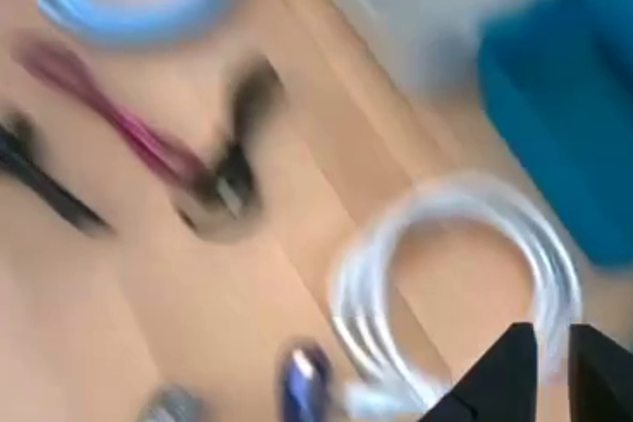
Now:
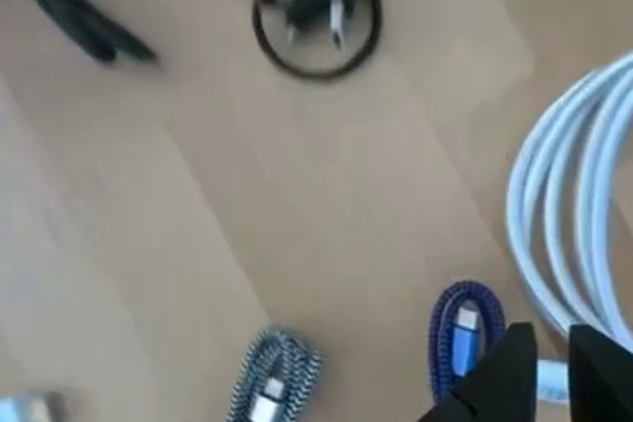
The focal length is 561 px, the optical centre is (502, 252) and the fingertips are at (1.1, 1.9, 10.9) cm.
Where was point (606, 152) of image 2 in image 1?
[390, 255]
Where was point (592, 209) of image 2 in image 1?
[382, 287]
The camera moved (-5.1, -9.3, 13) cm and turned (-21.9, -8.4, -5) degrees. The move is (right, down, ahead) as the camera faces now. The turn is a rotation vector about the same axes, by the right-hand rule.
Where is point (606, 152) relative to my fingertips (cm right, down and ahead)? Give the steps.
Same point in image 1: (390, 255)
Lens distortion: small
Corrected for the turn = (390, 255) rotated by (21.9, 8.4, 5) degrees = (479, 25)
Shift in x = 479 - 606 = -127 px
Pixels from centre = 479 - 502 = -23 px
Depth = (focal length × move right - pixels from centre × move ahead) / shift = (561 × (-5.1) - (-23) × 13) / (-127) = (-2861.1 - (-299)) / (-127) = -2562.1 / (-127) = 20.2 cm
Right of the camera = (x - centre x) × depth / focal length = (606 - 502) × 20.2 / 561 = 3.7 cm
Down from the camera = (y - centre y) × depth / focal length = (152 - 252) × 20.2 / 561 = -3.6 cm
Offset = (right, down, depth) - fingertips = (3.7, -3.6, 20.2) - (1.1, 1.9, 10.9) = (2.6, -5.5, 9.3) cm
Between the fingers? no
